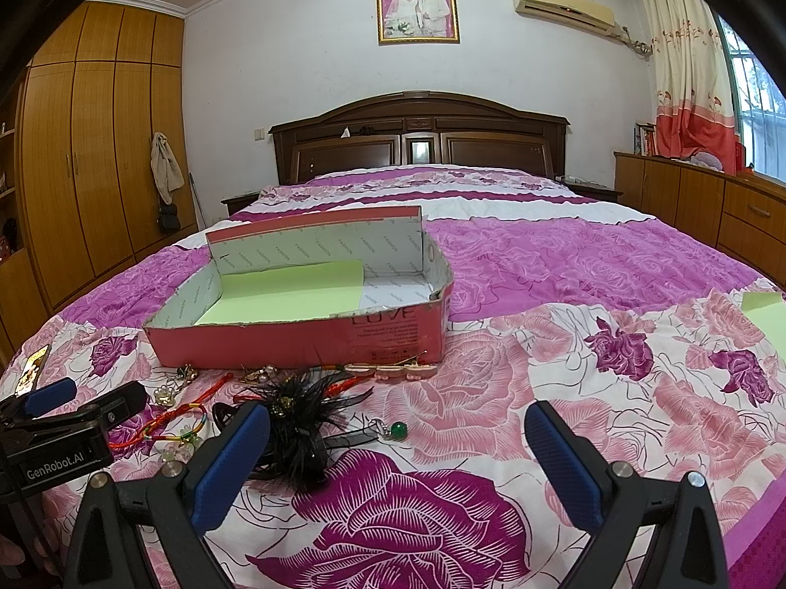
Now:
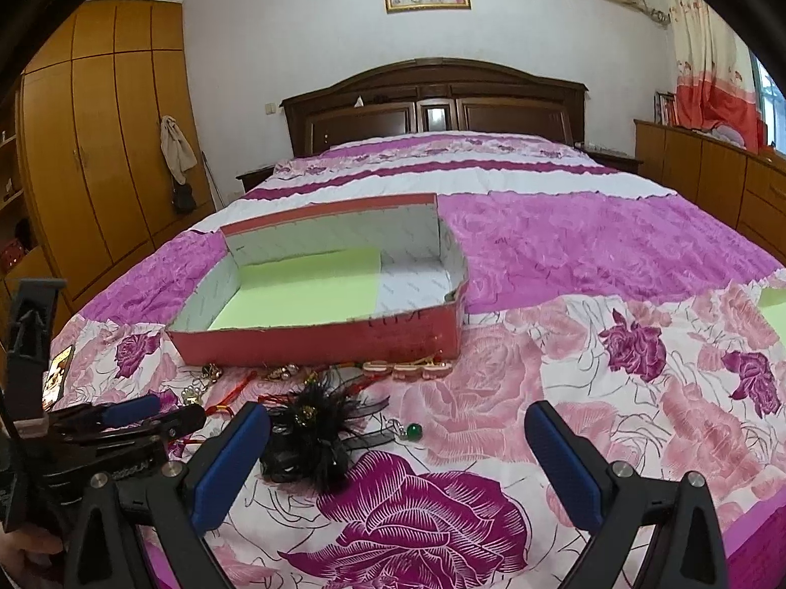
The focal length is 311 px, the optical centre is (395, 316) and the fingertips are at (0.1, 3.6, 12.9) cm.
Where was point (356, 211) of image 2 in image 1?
[342, 222]
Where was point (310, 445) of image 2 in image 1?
[286, 437]
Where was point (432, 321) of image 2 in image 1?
[417, 319]
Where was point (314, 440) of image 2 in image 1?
[291, 431]
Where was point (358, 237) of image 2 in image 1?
[343, 249]
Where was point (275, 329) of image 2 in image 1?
[255, 325]
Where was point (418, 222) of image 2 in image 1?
[402, 235]
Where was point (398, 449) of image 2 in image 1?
[382, 448]
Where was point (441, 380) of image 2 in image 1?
[426, 381]
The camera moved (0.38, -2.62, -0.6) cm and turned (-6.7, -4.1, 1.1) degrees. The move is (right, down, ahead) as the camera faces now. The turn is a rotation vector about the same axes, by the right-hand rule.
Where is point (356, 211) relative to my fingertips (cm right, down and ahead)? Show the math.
Match in image 1: (342, 222)
Lens distortion: small
With the camera's turn undone = (342, 222) rotated by (6.7, 4.1, -1.1) degrees = (361, 183)
Shift in y = 183 - 211 = -28 px
Pixels from centre = 183 - 316 = -133 px
Depth = (focal length · move down - pixels from centre · move ahead) / shift = (311 · (-2.62) - (-133) · (-0.6)) / (-28) = (-814.82 - 79.8) / (-28) = -894.62 / (-28) = 32.0 cm
Right of the camera ≈ -4.2 cm
Down from the camera ≈ -11.3 cm
Offset = (right, down, depth) - fingertips = (-4.2, -11.3, 32.0) - (0.1, 3.6, 12.9) = (-4.3, -14.9, 19.1) cm
Between the fingers? no
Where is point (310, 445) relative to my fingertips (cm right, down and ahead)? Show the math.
Match in image 1: (286, 437)
Lens distortion: large, but it has little effect on this depth
With the camera's turn undone = (286, 437) rotated by (6.7, 4.1, -1.1) degrees = (316, 396)
Shift in y = 396 - 445 = -49 px
Pixels from centre = 396 - 316 = 80 px
Depth = (focal length · move down - pixels from centre · move ahead) / shift = (311 · (-2.62) - 80 · (-0.6)) / (-49) = (-814.82 - (-48)) / (-49) = -766.82 / (-49) = 15.6 cm
Right of the camera ≈ -4.7 cm
Down from the camera ≈ 7.1 cm
Offset = (right, down, depth) - fingertips = (-4.7, 7.1, 15.6) - (0.1, 3.6, 12.9) = (-4.8, 3.5, 2.7) cm
Between the fingers? no
